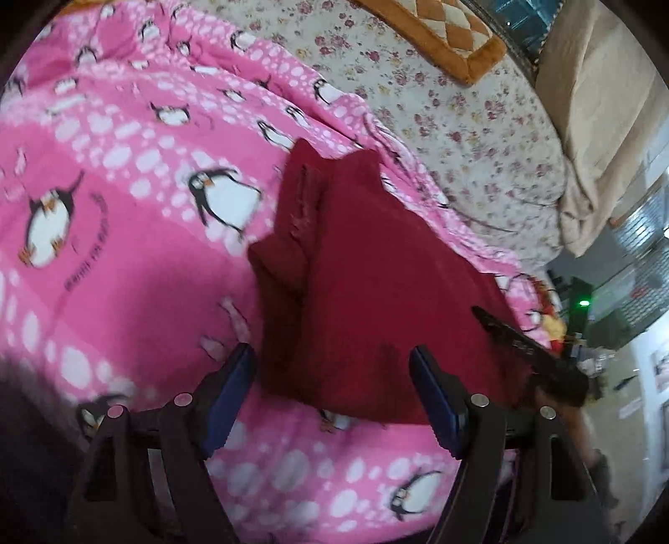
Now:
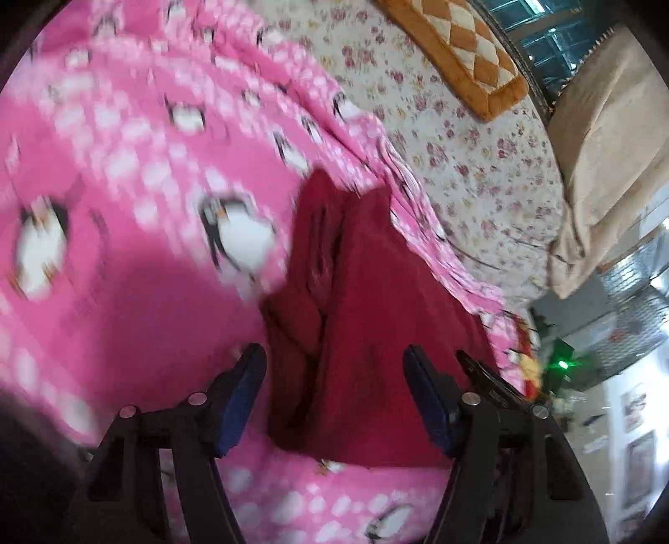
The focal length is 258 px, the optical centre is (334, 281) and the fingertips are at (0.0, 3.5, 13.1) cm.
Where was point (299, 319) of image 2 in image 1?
[285, 262]
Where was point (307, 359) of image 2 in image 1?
[293, 298]
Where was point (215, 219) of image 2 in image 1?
[202, 185]
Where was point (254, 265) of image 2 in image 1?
[240, 221]
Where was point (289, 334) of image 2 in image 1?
[276, 276]
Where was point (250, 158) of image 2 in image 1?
[234, 140]
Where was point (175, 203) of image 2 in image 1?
[165, 179]
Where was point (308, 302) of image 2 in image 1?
[293, 247]
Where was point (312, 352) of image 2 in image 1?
[297, 290]
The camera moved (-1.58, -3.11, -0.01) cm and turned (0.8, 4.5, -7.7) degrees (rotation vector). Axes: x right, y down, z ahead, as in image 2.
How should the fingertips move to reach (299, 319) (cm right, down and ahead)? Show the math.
Same point in image 1: (285, 262)
Lens distortion: small
Without the rotation = (285, 262) rotated by (-0.8, -4.5, 7.7) degrees = (267, 257)
Disparity in y = 257 - 319 = -62 px
Pixels from centre = 257 - 281 = -24 px
Depth = (focal length × move down - pixels from centre × move ahead) / disparity = (258 × (-3.11) - (-24) × (-0.01)) / (-62) = (-802.38 - 0.24) / (-62) = -802.62 / (-62) = 12.9 cm
Right of the camera = (x - centre x) × depth / focal length = (299 - 334) × 12.9 / 258 = -1.8 cm
Down from the camera = (y - centre y) × depth / focal length = (319 - 281) × 12.9 / 258 = 1.9 cm
From the fingertips = (right, down, depth) - fingertips = (-1.8, 1.9, 12.9) - (0.0, 3.5, 13.1) = (-1.8, -1.6, -0.2) cm
Is that point where the fingertips would close? maybe
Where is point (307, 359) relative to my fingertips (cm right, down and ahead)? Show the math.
Same point in image 1: (293, 298)
Lens distortion: small
Without the rotation = (293, 298) rotated by (-0.8, -4.5, 7.7) degrees = (270, 295)
Disparity in y = 295 - 359 = -64 px
Pixels from centre = 295 - 281 = 14 px
Depth = (focal length × move down - pixels from centre × move ahead) / disparity = (258 × (-3.11) - 14 × (-0.01)) / (-64) = (-802.38 - (-0.14)) / (-64) = -802.24 / (-64) = 12.5 cm
Right of the camera ≈ -1.4 cm
Down from the camera ≈ 3.9 cm
From the fingertips = (right, down, depth) - fingertips = (-1.4, 3.9, 12.5) - (0.0, 3.5, 13.1) = (-1.4, 0.4, -0.6) cm
Is that point where the fingertips would close? yes
